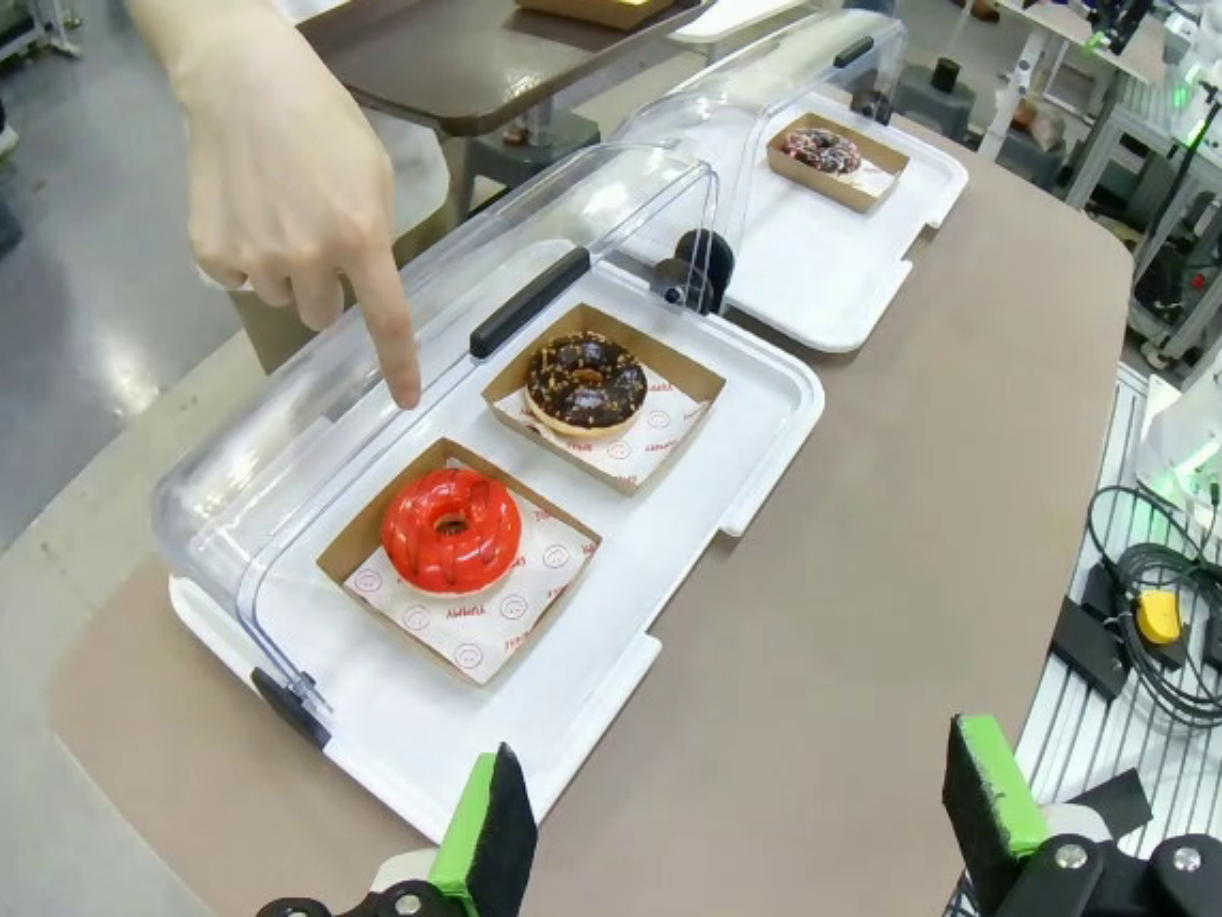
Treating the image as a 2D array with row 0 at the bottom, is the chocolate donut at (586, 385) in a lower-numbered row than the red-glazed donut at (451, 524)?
no

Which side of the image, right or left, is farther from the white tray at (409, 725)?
right

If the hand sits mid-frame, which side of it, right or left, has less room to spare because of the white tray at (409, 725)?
left

